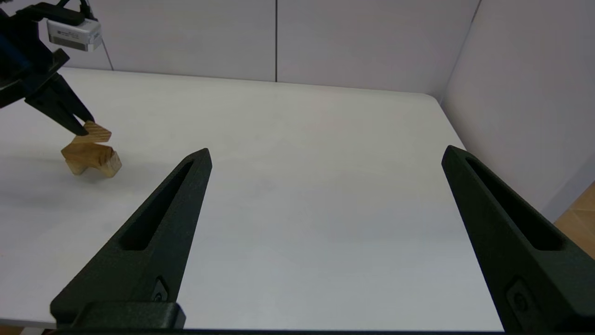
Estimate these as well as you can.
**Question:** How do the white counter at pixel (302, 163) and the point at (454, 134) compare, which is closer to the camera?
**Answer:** white counter at pixel (302, 163)

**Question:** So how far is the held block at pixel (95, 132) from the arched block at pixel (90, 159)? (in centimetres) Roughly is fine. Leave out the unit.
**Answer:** 4

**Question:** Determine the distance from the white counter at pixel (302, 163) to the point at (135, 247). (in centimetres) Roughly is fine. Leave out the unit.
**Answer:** 41

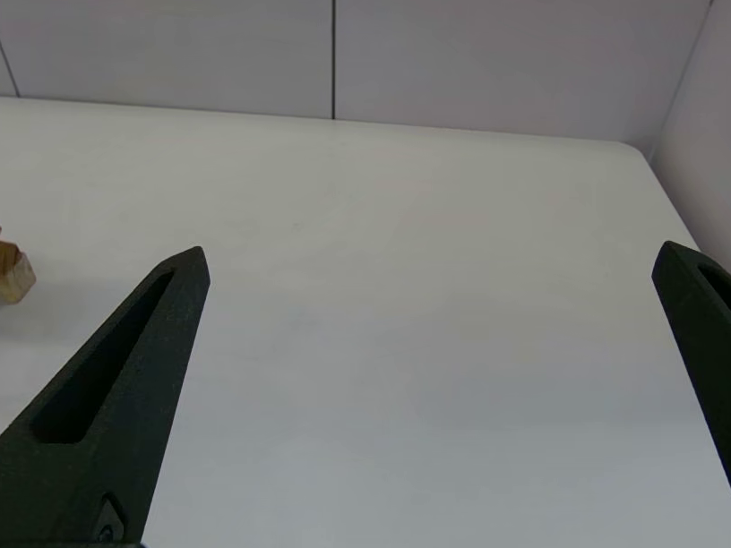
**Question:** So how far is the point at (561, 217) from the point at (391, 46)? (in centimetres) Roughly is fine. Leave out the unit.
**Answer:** 26

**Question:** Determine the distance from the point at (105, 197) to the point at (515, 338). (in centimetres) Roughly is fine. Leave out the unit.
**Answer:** 41

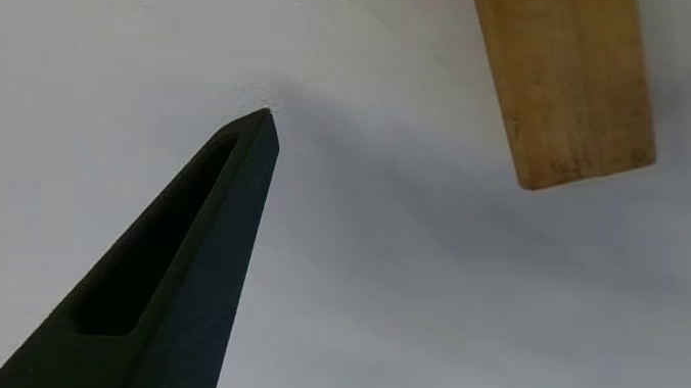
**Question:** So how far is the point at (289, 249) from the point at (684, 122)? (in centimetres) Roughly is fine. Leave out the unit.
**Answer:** 10

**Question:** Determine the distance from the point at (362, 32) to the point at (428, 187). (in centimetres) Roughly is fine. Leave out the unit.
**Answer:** 4

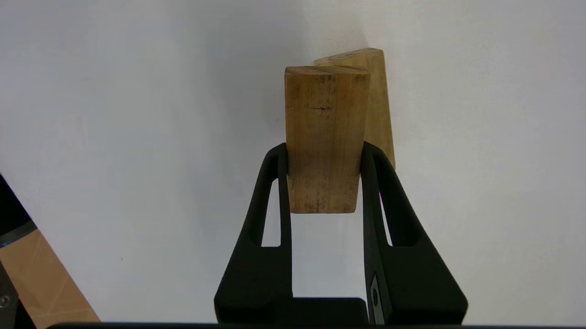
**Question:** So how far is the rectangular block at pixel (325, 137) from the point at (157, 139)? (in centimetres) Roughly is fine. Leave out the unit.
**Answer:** 13

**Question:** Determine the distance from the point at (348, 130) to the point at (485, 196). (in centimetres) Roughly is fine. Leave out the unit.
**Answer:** 16

